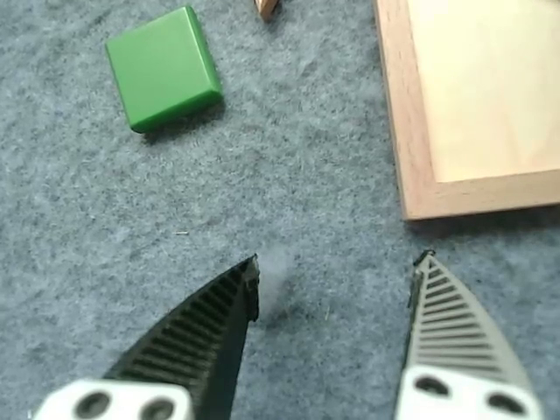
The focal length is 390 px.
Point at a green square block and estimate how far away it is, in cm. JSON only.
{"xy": [162, 63], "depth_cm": 14.0}
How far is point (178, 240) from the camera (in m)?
0.14
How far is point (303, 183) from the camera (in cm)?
13.7
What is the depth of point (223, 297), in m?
0.11
